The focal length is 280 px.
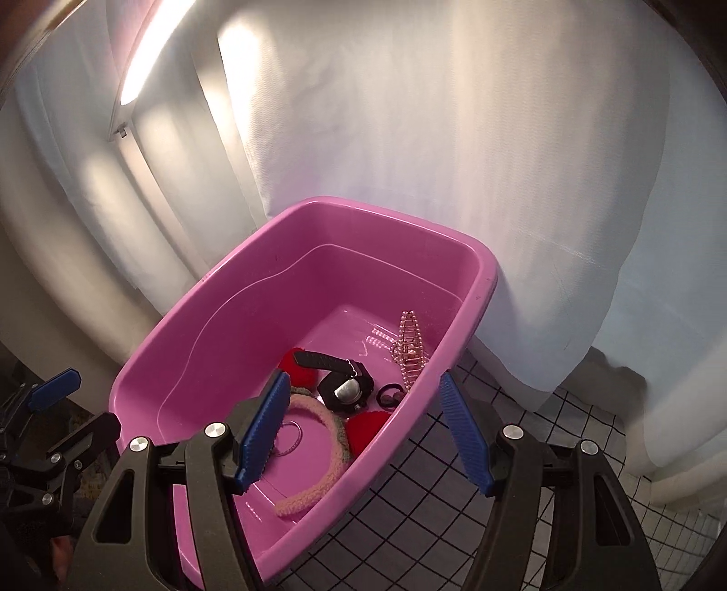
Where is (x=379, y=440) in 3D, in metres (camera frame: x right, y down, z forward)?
(0.008, 0.075, 0.148)

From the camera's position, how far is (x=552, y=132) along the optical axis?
0.323 ft

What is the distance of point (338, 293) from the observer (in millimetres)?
430

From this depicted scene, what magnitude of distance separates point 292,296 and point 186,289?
0.904 ft

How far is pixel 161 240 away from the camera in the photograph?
0.399 m

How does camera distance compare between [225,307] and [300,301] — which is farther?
[300,301]

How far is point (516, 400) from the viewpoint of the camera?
1.013 ft

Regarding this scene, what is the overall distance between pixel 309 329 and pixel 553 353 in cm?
33.3

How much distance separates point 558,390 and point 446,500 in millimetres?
210

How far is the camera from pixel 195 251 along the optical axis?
45.1cm

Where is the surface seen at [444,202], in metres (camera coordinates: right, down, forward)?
(0.082, -0.111, 0.269)

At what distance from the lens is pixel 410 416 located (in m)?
0.155

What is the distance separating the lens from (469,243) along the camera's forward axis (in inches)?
9.14

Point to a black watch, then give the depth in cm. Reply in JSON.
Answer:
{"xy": [347, 386], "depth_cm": 32.0}

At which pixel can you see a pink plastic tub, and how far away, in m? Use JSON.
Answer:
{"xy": [191, 300], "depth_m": 0.261}

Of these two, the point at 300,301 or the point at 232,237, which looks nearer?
the point at 300,301

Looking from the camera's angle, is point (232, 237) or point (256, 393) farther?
point (232, 237)

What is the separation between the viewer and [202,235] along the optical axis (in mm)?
451

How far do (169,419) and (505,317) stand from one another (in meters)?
0.390

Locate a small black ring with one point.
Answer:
(390, 393)
